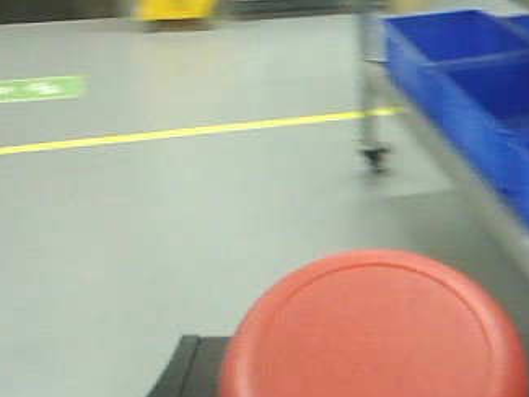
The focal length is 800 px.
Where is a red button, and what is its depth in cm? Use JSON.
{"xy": [375, 384], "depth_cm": 9.3}
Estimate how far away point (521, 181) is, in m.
1.57
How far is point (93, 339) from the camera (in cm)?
184.9
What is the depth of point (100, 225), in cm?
231.4
